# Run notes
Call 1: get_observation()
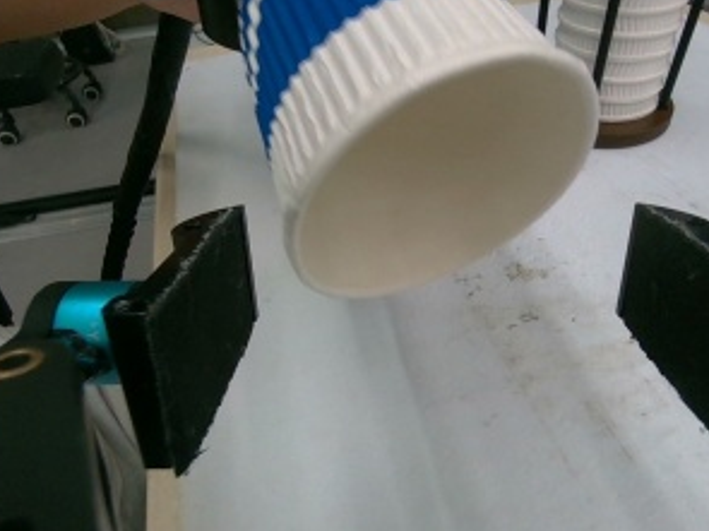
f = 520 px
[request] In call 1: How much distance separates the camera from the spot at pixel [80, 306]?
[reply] 8 cm
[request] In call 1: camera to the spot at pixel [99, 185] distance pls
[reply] 150 cm
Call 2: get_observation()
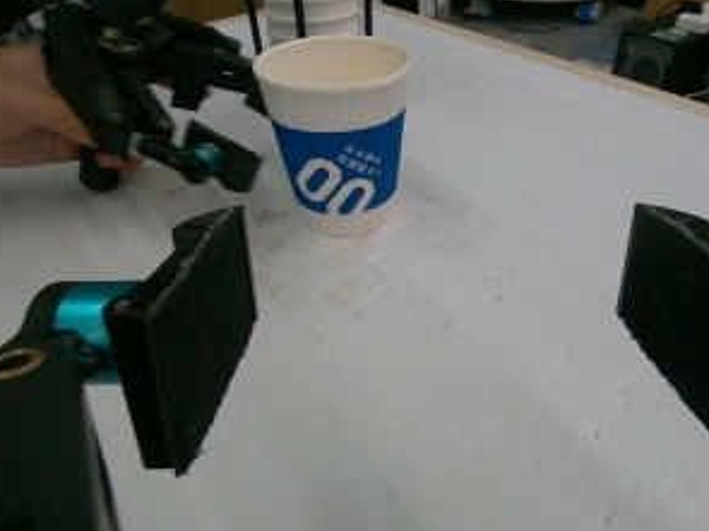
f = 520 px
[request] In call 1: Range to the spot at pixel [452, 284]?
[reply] 26 cm
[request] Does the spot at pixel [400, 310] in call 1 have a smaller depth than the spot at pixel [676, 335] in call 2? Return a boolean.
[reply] false
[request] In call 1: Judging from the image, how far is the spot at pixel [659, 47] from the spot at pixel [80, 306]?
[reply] 36 cm
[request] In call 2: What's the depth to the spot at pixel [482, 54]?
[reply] 52 cm
